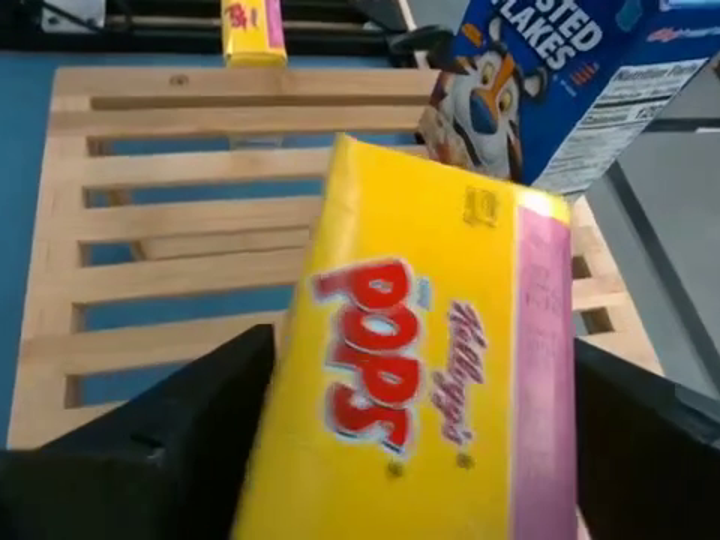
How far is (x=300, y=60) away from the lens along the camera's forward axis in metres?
0.502

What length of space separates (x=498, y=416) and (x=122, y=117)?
0.222 m

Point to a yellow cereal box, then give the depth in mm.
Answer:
(413, 360), 66 mm

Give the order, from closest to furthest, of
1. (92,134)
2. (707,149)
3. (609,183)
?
(92,134)
(609,183)
(707,149)

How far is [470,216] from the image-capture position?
7.8 centimetres

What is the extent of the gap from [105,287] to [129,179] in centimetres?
5.1

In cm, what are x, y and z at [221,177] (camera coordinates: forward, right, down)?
(21.7, -6.1, -4.1)

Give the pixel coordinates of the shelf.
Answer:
[129, 257]

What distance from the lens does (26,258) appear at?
1.175 ft

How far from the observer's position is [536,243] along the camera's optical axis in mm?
77

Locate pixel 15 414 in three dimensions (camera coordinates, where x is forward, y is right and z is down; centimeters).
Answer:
(16.2, -11.4, 4.8)

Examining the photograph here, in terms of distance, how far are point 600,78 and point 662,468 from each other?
0.120 m

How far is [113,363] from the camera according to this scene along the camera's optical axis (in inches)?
6.86

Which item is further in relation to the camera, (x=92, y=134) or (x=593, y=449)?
(x=92, y=134)

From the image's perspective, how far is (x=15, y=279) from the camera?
13.78 inches

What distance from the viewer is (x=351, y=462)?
0.196 feet

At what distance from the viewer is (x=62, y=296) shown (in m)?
0.182

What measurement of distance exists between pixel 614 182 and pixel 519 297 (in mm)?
1934

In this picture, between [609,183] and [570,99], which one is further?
[609,183]
